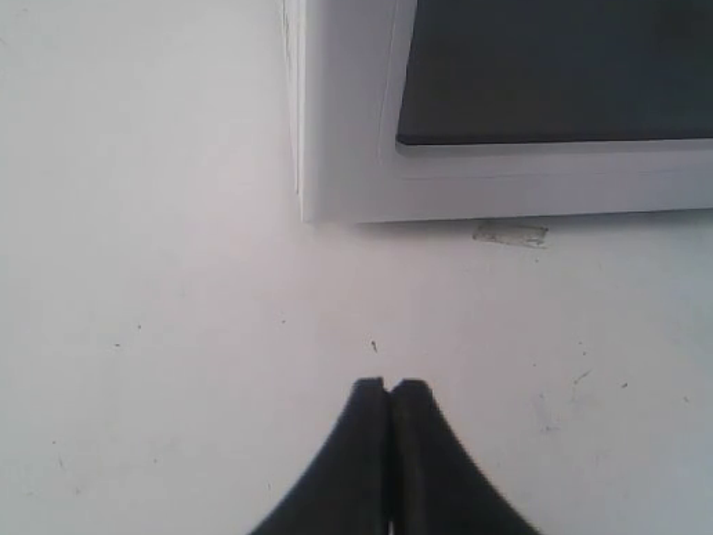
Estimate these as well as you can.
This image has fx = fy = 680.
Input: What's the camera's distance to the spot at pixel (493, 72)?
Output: approx. 379 mm
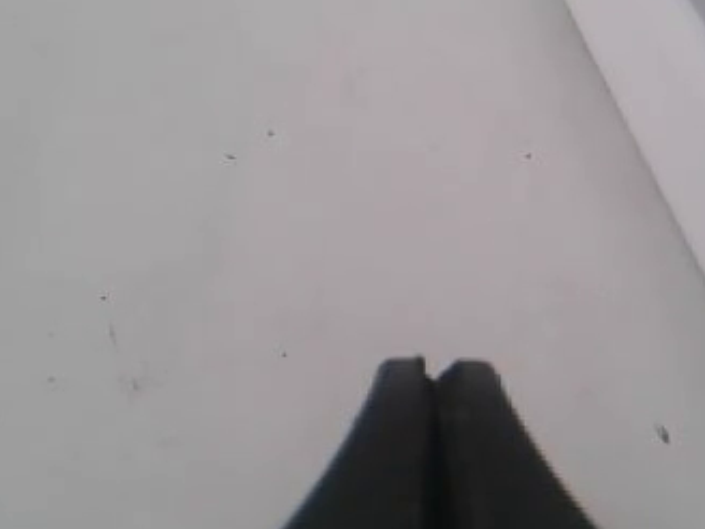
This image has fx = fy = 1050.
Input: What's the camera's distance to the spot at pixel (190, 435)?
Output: approx. 270 mm
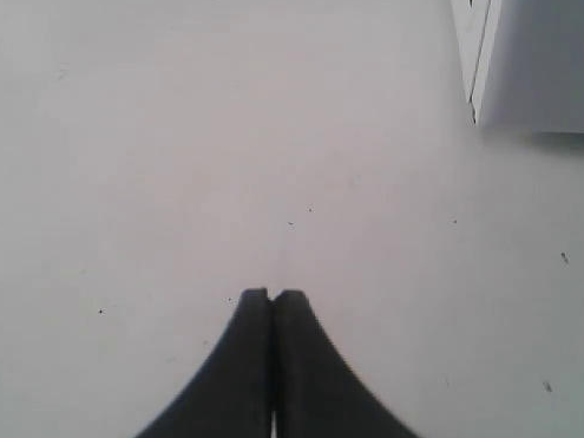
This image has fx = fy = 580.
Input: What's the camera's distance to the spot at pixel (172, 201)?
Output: approx. 360 mm
